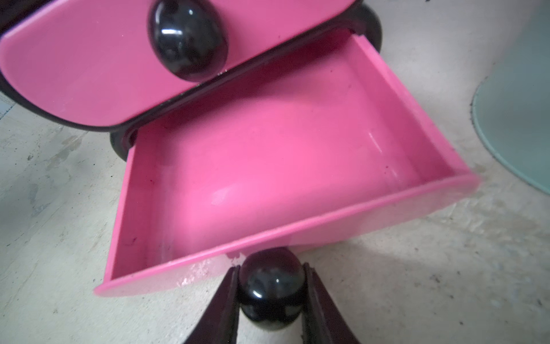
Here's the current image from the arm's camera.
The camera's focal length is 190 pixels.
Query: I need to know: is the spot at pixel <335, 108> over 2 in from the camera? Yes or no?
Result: yes
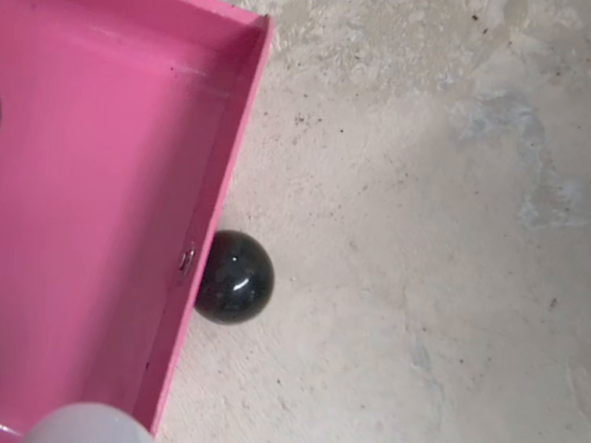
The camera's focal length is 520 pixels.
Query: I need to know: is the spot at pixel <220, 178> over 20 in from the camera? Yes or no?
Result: no
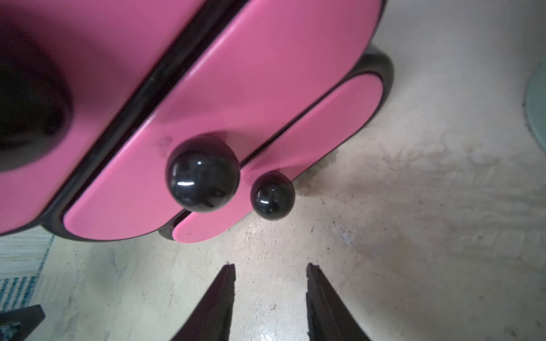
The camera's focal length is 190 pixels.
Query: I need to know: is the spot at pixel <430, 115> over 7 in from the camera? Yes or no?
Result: no
